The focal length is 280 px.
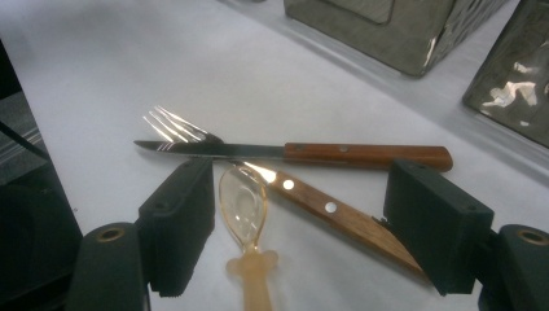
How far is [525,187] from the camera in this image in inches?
6.25

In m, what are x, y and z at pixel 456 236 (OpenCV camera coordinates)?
(0.044, 0.019, 0.068)

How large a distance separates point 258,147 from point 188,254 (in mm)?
116

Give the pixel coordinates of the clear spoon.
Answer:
[244, 210]

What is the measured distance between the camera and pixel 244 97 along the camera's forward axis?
22.4cm

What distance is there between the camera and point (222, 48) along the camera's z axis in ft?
0.859

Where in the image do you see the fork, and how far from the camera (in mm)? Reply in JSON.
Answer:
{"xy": [176, 125], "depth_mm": 216}

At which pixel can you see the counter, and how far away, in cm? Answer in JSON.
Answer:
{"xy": [97, 78], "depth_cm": 26.0}

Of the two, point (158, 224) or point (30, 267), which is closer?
point (158, 224)

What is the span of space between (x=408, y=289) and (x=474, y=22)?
0.206 m

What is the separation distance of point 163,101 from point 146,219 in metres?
0.187

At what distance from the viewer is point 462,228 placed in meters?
0.066

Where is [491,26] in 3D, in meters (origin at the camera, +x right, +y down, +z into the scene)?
(0.183, -0.109, 0.234)

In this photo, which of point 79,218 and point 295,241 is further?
point 79,218

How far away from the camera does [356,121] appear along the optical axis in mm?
198

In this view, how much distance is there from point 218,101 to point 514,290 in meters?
0.206

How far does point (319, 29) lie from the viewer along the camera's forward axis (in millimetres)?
252

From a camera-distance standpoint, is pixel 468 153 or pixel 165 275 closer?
pixel 165 275

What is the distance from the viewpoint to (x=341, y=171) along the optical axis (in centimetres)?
17.8

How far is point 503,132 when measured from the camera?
17.9cm
